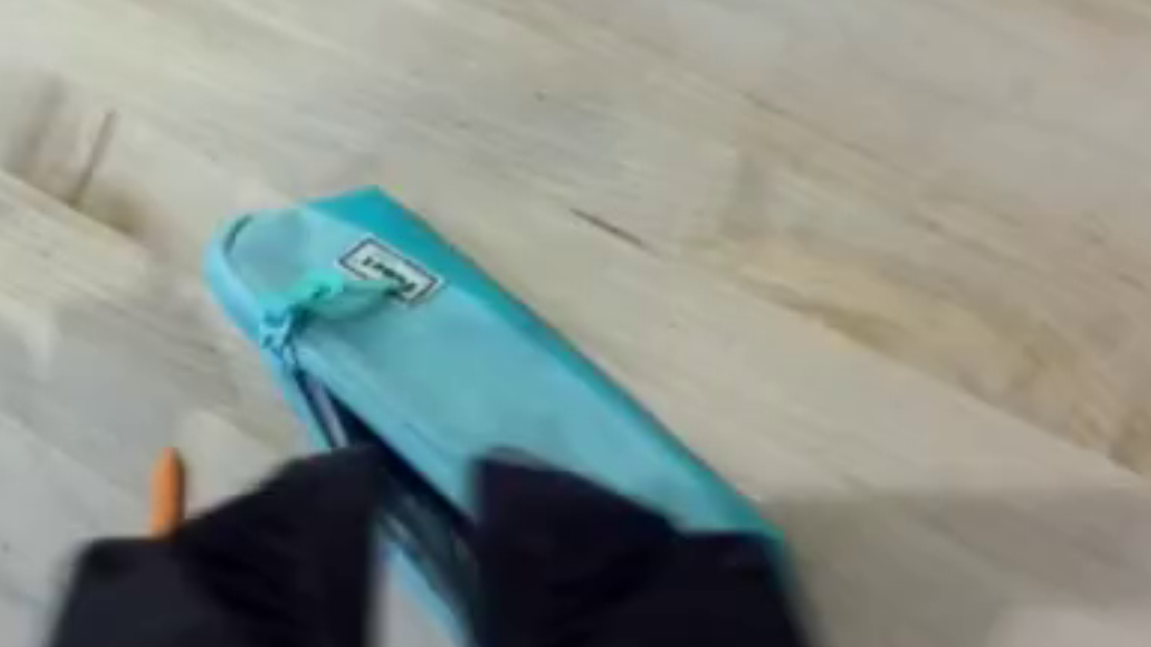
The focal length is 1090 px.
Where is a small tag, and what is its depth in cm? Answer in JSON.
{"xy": [374, 260], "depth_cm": 36.7}
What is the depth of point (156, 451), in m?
0.444
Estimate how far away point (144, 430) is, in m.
0.447
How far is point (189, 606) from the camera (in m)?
0.151
